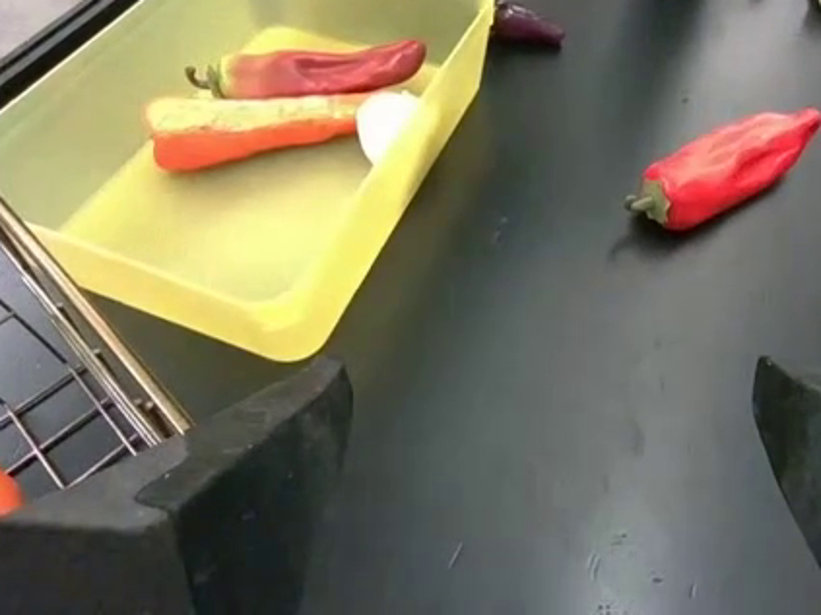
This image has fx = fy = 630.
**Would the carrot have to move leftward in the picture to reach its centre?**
no

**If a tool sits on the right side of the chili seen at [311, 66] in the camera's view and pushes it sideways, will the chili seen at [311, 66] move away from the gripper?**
yes

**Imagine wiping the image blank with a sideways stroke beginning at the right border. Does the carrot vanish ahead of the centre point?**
no

